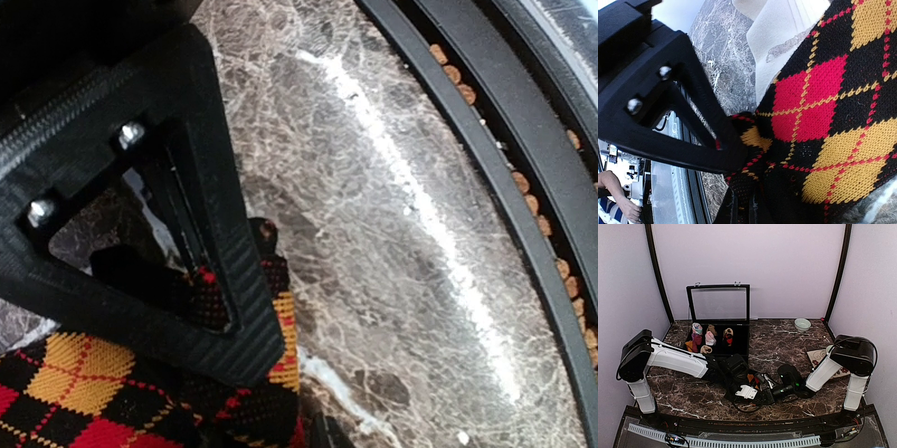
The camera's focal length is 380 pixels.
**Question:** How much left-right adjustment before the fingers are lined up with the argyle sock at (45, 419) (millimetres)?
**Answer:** Around 79 mm to the left.

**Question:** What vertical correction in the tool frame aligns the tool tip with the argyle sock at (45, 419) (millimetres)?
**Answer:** Shift 20 mm down to line up.

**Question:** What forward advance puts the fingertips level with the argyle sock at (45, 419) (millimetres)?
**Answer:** Approx. 11 mm.

